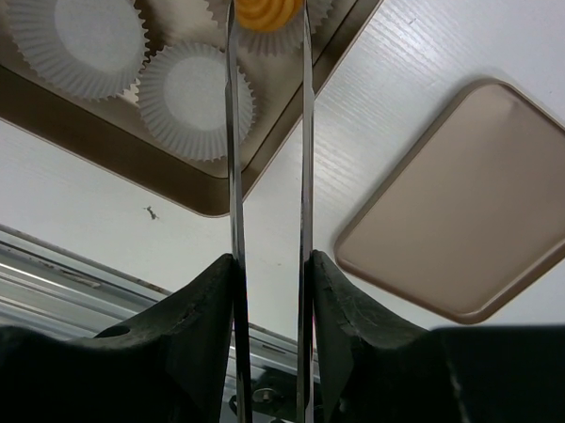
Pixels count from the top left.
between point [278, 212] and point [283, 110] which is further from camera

point [278, 212]

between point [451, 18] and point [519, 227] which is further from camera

point [519, 227]

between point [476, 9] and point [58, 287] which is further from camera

point [58, 287]

